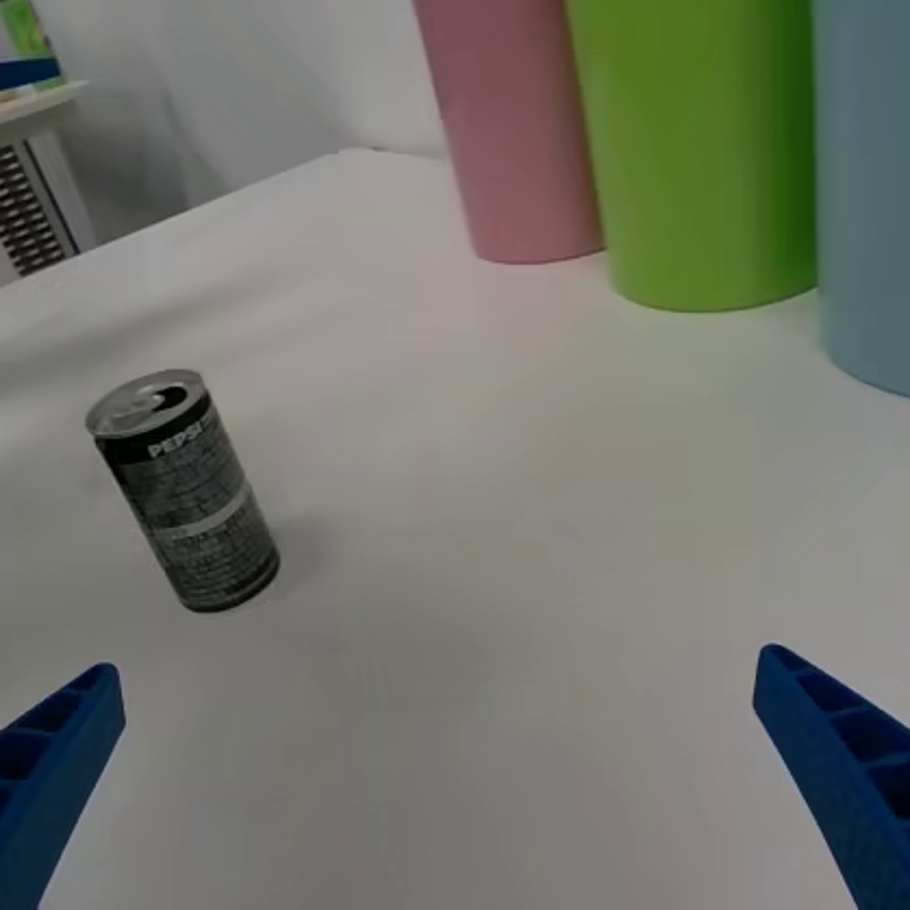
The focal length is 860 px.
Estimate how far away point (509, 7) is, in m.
0.558
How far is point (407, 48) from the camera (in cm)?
94.0
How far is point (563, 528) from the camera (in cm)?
39.0
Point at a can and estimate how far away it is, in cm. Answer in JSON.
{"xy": [187, 489], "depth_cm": 35.7}
